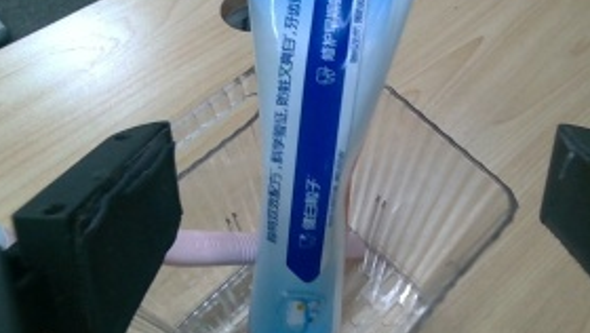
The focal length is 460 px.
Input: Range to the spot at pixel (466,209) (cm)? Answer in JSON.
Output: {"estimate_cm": 14.9}
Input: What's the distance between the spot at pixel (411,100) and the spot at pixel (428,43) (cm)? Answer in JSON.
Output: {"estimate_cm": 5.4}
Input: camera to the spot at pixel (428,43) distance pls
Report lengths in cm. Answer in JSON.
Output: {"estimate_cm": 31.0}
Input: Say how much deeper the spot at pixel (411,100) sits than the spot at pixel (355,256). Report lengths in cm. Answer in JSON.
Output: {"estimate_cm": 5.3}
